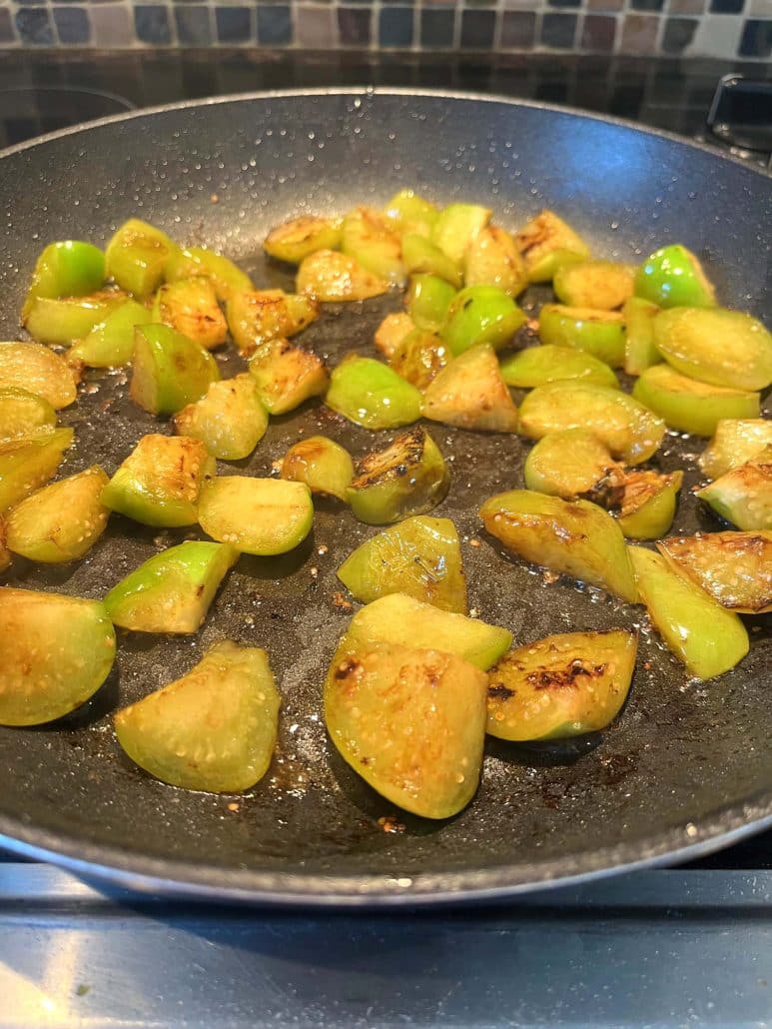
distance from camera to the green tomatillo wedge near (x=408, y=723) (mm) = 246
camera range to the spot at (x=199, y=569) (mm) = 282
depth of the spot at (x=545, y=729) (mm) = 256
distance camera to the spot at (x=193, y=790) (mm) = 251
